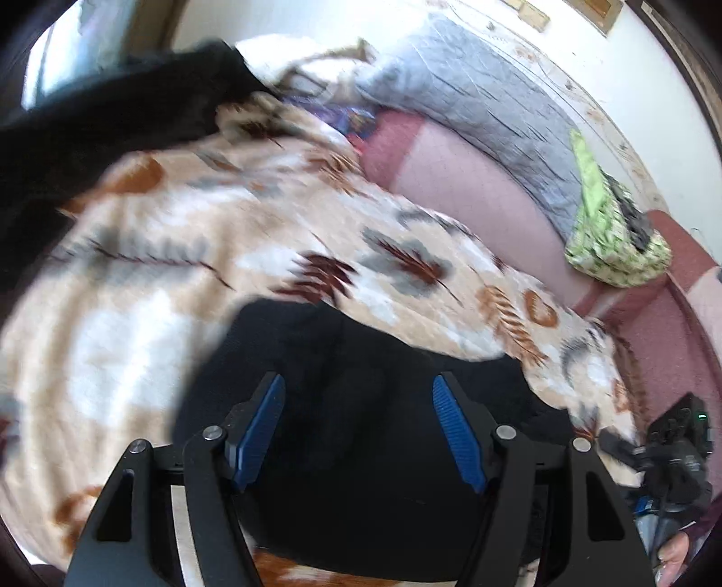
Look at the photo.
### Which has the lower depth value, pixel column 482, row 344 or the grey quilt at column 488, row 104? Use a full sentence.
Of the two, pixel column 482, row 344 and the grey quilt at column 488, row 104, the one nearest the camera is pixel column 482, row 344.

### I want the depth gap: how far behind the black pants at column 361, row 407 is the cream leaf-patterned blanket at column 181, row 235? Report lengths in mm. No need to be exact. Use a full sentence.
The front-to-back separation from the black pants at column 361, row 407 back to the cream leaf-patterned blanket at column 181, row 235 is 43 millimetres.

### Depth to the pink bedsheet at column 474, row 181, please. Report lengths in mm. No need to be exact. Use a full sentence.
The camera is separated from the pink bedsheet at column 474, row 181 by 513 millimetres.

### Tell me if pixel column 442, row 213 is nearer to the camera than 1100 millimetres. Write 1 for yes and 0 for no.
1

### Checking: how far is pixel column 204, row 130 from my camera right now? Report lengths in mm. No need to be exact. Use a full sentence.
Seen from the camera, pixel column 204, row 130 lies at a depth of 320 millimetres.

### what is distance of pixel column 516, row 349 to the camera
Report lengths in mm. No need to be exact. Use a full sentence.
From the viewpoint of this photo, pixel column 516, row 349 is 337 millimetres away.

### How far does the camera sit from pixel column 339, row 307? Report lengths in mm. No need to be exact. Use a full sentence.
From where the picture was taken, pixel column 339, row 307 is about 248 millimetres away.

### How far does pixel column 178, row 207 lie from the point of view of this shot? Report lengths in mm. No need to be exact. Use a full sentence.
From the viewpoint of this photo, pixel column 178, row 207 is 225 millimetres away.

